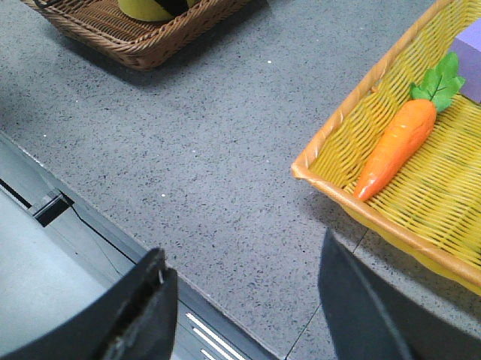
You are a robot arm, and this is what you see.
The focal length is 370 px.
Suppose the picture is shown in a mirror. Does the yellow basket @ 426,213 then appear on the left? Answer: Yes.
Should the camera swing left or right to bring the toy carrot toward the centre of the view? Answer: Right.
